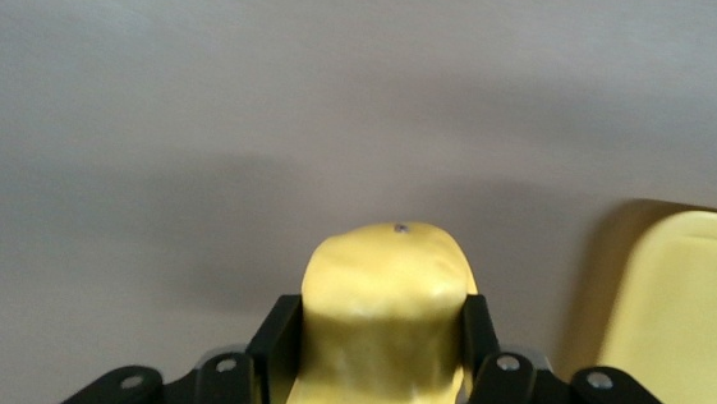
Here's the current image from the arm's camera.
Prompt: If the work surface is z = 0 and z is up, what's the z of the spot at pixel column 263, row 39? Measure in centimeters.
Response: 0.0 centimeters

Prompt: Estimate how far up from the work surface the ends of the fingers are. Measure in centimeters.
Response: 12.9 centimeters

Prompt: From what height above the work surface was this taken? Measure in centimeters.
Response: 27.5 centimeters

